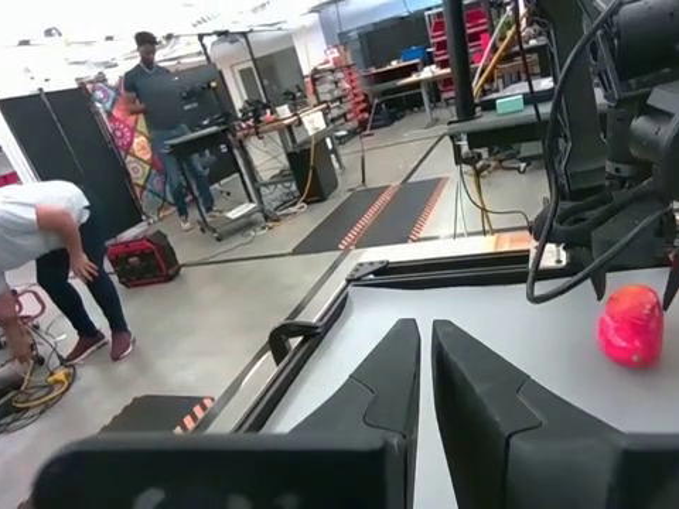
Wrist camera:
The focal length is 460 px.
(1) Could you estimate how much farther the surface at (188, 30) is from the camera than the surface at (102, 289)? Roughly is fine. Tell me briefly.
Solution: Looks like 2.3 m.
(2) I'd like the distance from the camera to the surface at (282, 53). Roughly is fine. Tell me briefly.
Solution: Depth: 5.3 m.
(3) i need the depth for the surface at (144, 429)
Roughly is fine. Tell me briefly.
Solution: About 2.0 m from the camera.
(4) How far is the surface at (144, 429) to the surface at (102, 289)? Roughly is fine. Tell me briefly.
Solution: Close to 1.1 m.
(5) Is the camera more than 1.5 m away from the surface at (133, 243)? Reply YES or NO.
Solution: YES
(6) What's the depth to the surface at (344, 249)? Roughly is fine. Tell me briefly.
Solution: Looks like 3.3 m.
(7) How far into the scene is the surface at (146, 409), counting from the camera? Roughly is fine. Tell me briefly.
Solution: Close to 2.2 m.
